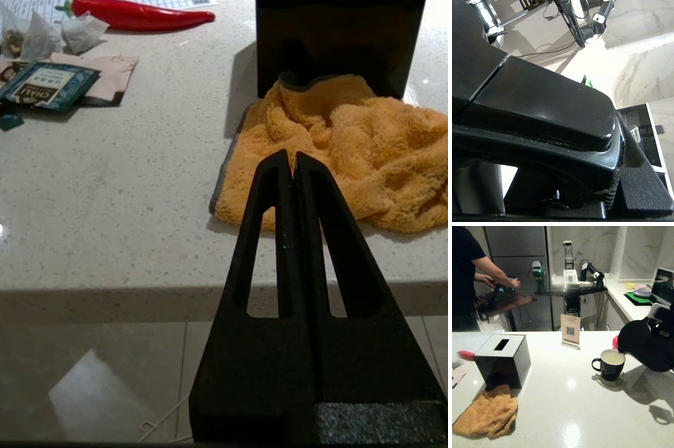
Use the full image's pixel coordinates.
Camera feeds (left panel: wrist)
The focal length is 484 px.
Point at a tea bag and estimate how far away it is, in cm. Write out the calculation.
Position in the image: (83, 32)
Edge pixels: (65, 41), (103, 21)
Size in pixels = sqrt((103 - 65)^2 + (41 - 21)^2) = 43 px
Actual size: about 4.9 cm
Distance from the camera = focal length * actual size / size in pixels = 484 * 4.9 / 43 = 55.2 cm
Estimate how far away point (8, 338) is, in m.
1.237
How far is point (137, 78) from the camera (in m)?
0.483
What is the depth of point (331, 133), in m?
0.372
